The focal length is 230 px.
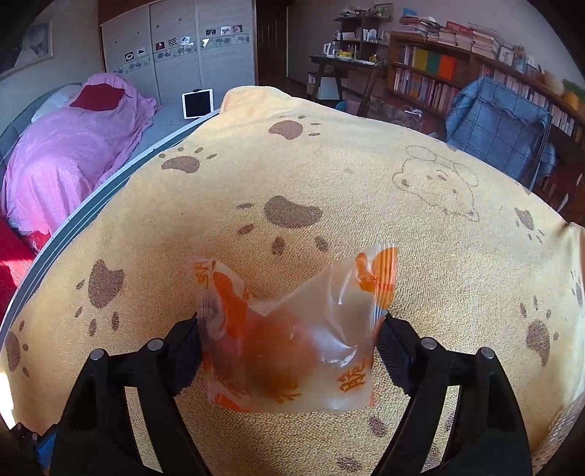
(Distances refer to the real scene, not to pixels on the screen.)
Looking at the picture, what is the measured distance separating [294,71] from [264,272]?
5.053 metres

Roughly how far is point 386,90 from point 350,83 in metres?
1.049

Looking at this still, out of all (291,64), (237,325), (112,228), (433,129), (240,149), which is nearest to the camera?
(237,325)

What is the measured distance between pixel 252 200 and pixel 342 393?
0.476 feet

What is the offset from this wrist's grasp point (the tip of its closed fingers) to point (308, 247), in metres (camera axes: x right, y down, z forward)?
(0.010, -0.032, 0.009)

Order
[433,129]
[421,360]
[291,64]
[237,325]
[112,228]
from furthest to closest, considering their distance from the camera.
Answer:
[291,64]
[433,129]
[112,228]
[237,325]
[421,360]

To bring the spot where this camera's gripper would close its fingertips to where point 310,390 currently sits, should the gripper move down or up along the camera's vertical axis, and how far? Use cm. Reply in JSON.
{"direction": "down", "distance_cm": 2.6}

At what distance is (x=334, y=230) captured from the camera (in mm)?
152

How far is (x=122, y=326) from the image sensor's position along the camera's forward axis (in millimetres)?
111

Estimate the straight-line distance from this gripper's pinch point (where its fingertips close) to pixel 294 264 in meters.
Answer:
0.023

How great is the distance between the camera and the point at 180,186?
0.190m

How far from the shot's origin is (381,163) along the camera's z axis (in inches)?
8.01

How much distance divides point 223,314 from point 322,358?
4.3 cm

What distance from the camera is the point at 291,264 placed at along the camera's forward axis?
0.131 metres

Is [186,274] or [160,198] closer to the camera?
[186,274]

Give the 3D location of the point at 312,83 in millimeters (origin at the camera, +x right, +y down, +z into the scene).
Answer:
(307, -2158, 2547)

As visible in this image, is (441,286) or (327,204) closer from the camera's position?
(441,286)

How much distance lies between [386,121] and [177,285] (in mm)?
1574

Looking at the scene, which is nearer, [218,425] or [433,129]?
[218,425]

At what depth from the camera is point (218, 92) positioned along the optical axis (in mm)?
2780

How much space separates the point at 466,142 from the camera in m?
0.826

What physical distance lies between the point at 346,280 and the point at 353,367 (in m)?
0.038

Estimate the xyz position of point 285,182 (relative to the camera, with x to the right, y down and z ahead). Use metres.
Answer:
(-0.004, -0.050, 0.190)

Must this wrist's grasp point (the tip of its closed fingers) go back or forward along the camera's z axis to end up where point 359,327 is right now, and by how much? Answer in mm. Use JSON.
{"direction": "back", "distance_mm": 44}

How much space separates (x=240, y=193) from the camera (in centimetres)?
18.0

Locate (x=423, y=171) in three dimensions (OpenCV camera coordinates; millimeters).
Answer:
(138, -72, 197)

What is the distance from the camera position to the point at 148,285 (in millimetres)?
129
